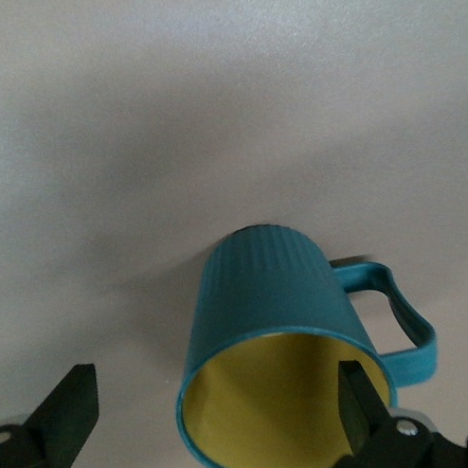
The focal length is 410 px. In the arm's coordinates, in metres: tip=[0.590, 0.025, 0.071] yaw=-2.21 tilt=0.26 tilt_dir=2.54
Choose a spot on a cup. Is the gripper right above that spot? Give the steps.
Cup: at (261, 282)
Spot straight below the gripper: (225, 271)
Error right in the picture ≈ 0.018 m
Error up in the picture ≈ 0.028 m (as if seen from straight overhead; perspective puts the point's pixel below the landing spot)
Picture right, in the arm's axes = (cos(yaw), sin(yaw)) = (cos(-2.21), sin(-2.21)) = (-0.597, -0.803)
Picture up, in the arm's axes = (-sin(yaw), cos(yaw)) = (0.803, -0.597)
Move = error right × picture right + error up × picture up = 0.018 × (-0.597, -0.803) + 0.028 × (0.803, -0.597) = (0.012, -0.031) m
Goal = tip + move = (0.590, 0.025) + (0.012, -0.031) = (0.602, -0.006) m
Distance to move = √(0.012² + (-0.031)²) = 0.033 m
Lined up (within 0.02 m)? 0.033 ≥ 0.02, so no
